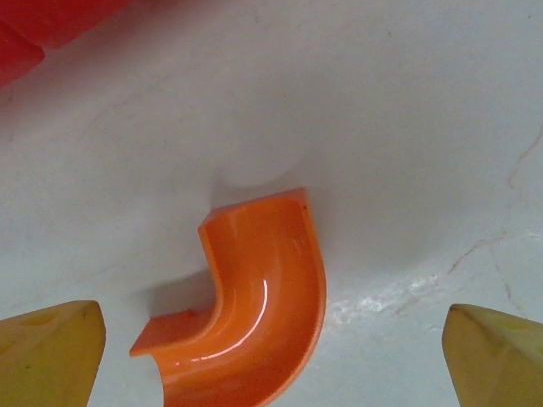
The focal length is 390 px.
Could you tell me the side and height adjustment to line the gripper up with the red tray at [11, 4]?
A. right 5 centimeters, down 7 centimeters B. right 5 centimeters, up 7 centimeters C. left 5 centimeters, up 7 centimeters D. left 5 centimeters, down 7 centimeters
C
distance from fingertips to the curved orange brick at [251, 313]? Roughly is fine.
3 centimeters
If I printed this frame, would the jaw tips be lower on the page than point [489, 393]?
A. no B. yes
A
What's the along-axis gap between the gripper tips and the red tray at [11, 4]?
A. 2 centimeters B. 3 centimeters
A
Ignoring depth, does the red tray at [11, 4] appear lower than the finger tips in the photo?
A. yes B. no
B
